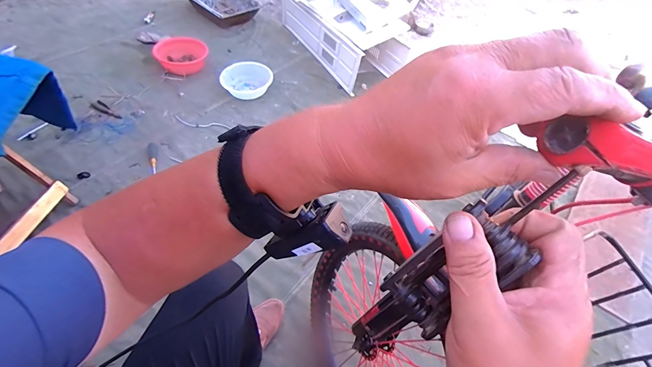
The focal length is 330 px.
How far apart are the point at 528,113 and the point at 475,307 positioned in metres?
0.098

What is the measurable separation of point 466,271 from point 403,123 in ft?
0.281

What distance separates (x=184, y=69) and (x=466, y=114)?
190.6cm

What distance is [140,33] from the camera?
1991 mm

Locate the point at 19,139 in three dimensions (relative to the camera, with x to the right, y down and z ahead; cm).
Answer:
(-129.9, -18.7, 138.7)

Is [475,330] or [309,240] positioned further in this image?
[309,240]

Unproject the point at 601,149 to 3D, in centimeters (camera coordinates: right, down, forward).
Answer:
(13.4, -1.7, 15.9)

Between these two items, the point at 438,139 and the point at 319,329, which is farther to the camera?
the point at 319,329

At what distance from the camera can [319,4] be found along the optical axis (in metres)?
1.819

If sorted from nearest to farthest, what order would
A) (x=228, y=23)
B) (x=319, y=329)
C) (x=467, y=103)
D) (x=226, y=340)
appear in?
(x=467, y=103) < (x=226, y=340) < (x=319, y=329) < (x=228, y=23)

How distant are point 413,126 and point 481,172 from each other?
0.049 metres

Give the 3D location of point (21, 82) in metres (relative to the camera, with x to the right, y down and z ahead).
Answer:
(-0.769, -0.256, 0.827)

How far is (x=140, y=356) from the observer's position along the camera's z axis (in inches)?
18.71

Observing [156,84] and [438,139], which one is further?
[156,84]

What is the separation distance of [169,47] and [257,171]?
1.846 meters

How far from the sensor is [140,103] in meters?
1.652

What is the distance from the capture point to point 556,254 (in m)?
0.176

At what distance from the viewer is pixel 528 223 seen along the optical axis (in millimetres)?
192

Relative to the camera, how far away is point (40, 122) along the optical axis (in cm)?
144.3

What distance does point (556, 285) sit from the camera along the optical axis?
0.170 metres

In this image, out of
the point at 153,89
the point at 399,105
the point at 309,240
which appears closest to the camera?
the point at 399,105

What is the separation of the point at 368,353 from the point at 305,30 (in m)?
1.818

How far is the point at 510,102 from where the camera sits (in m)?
0.149
